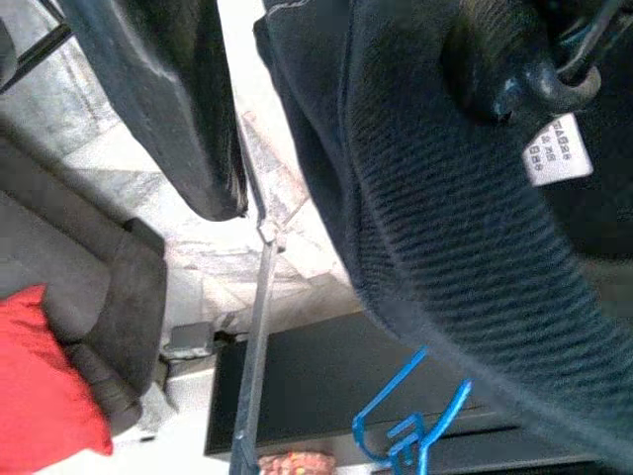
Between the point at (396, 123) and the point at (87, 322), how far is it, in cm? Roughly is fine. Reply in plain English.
About 95 centimeters, straight-line.
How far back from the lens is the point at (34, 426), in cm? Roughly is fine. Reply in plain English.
It's 75 centimeters away.
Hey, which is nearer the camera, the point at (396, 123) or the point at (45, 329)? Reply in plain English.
I'd say the point at (396, 123).
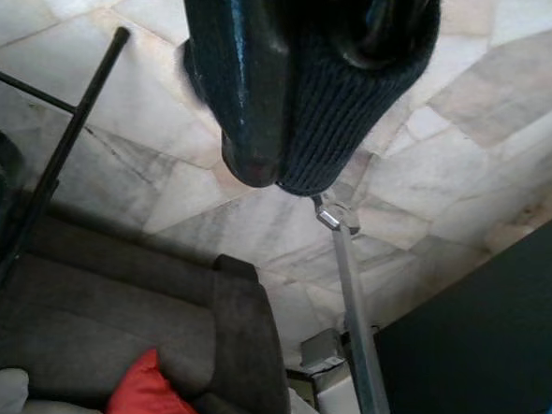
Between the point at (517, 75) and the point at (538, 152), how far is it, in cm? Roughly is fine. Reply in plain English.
About 25 centimeters, straight-line.
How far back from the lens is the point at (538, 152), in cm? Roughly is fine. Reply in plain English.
It's 95 centimeters away.
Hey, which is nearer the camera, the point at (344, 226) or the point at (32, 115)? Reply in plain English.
I'd say the point at (344, 226).
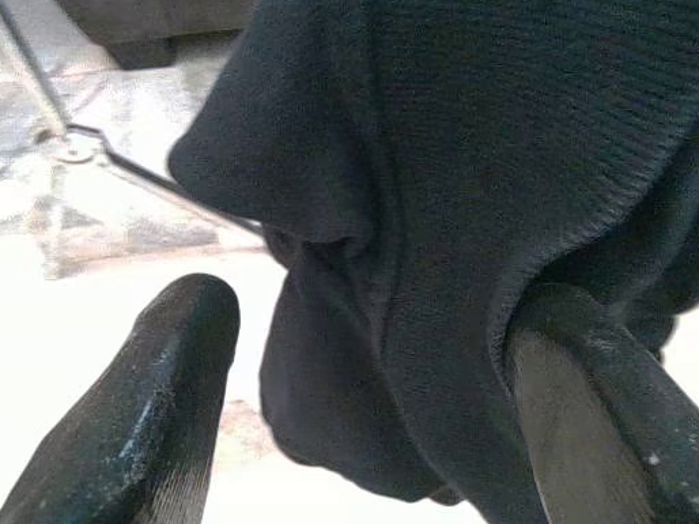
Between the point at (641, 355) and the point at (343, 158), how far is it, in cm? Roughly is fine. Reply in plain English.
About 6 centimeters, straight-line.
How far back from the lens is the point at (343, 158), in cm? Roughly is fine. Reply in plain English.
It's 10 centimeters away.
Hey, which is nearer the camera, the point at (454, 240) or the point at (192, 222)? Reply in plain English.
I'd say the point at (454, 240).
